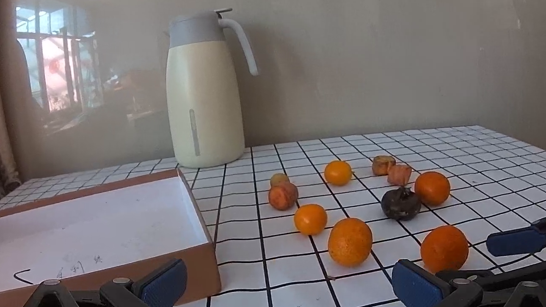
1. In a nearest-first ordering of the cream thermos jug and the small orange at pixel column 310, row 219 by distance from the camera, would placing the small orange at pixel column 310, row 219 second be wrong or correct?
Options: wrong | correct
wrong
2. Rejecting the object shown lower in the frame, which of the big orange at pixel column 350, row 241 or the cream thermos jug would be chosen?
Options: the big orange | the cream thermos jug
the cream thermos jug
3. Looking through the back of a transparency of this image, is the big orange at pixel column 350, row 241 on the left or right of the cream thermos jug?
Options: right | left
left
